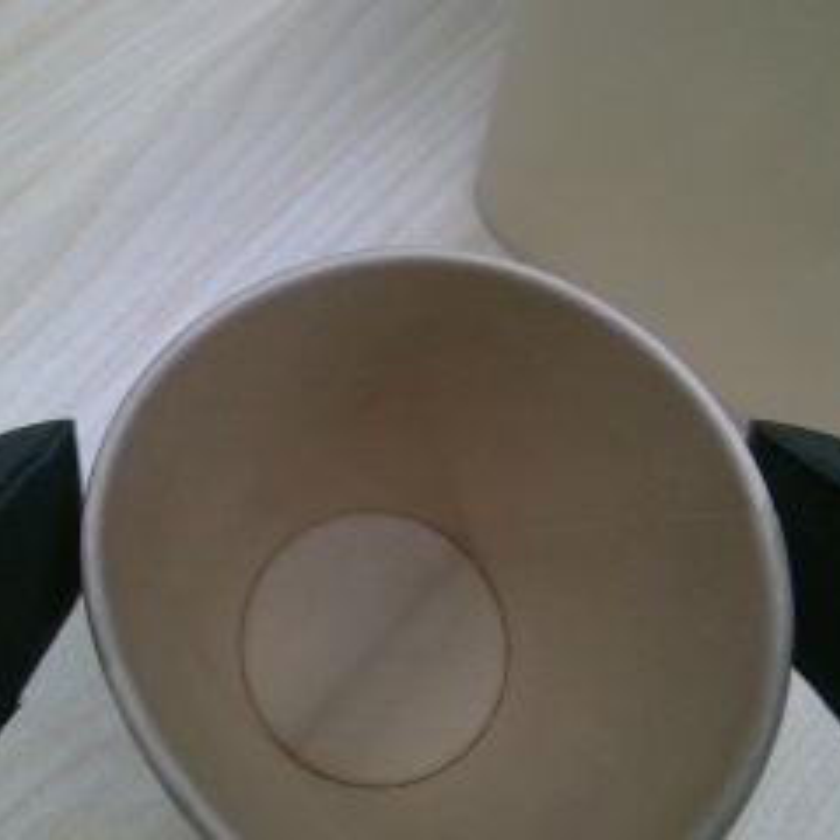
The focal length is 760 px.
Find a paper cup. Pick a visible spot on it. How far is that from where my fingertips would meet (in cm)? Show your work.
Where the fingertips would meet: pixel (412, 463), depth ≈ 11.2 cm
Paper cup: pixel (439, 565), depth ≈ 15.2 cm
Ahead = object depth − fingertip depth = 15.2 − 11.2 = 4.0 cm
Right of the fingertips ≈ 0.9 cm
Down from the fingertips ≈ 2.3 cm
Total distance = √(ahead² + right² + down²) = √(4.0² + 0.9² + 2.3²) = 4.7 cm
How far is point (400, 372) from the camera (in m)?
0.104
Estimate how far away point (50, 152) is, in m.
0.207
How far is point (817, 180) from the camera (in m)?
0.120
